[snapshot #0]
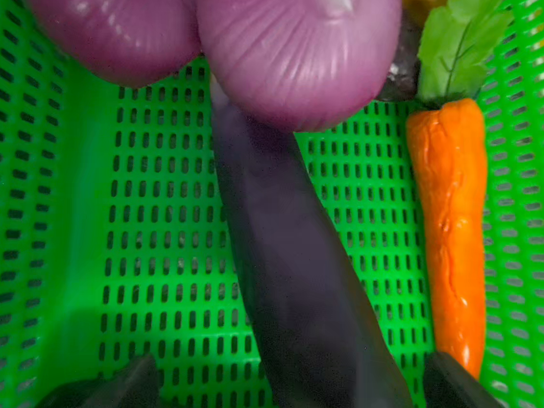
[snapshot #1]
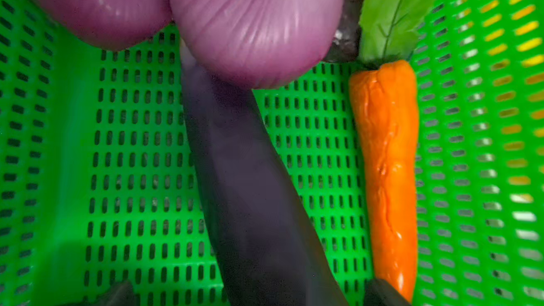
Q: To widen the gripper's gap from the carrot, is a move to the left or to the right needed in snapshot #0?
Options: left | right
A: left
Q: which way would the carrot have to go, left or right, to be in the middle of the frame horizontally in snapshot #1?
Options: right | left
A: left
